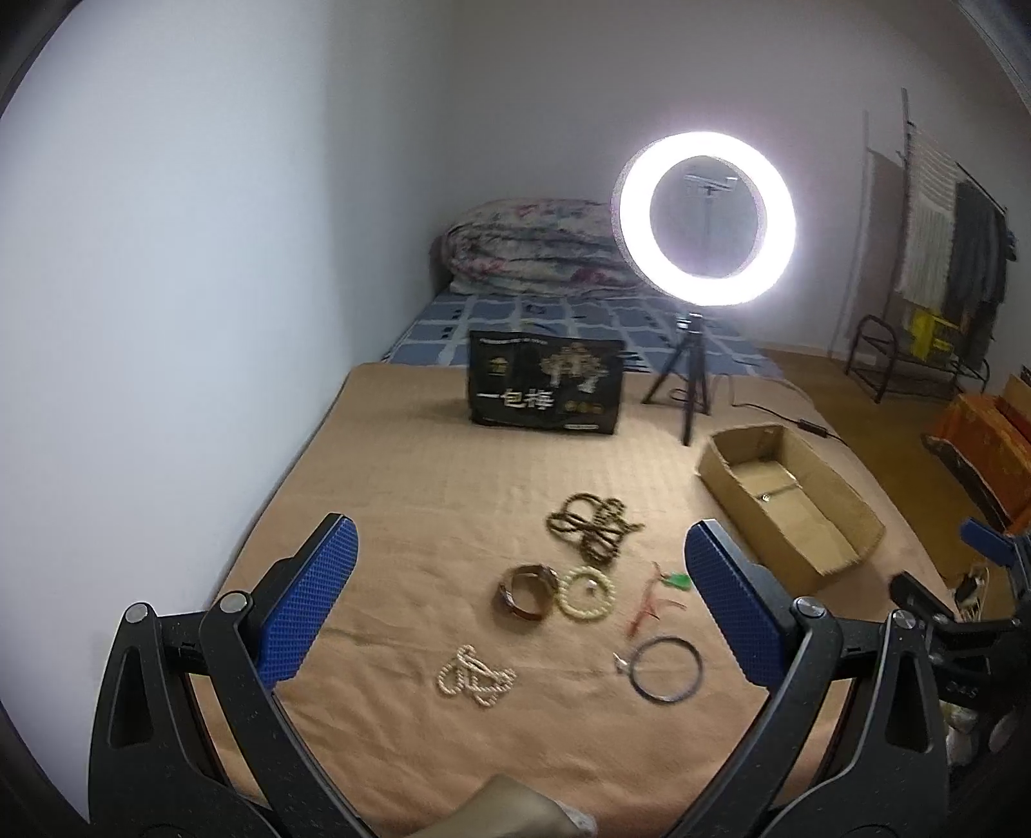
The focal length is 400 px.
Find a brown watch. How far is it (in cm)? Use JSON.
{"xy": [527, 590], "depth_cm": 37.7}
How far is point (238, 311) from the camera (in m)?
0.393
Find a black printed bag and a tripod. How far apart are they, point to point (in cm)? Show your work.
Black printed bag: pixel (546, 387), depth ≈ 60.2 cm
Tripod: pixel (695, 363), depth ≈ 58.6 cm
Gap in the image plane ≈ 24.2 cm
Depth gap = 60.2 - 58.6 = 1.6 cm
Distance = sqrt(gap in the image plane^2 + depth gap^2) = sqrt(24.2^2 + 1.6^2) = 24.3 cm
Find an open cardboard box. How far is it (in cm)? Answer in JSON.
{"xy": [787, 506], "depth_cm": 45.2}
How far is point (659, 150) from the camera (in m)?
0.423
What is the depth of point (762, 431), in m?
0.526
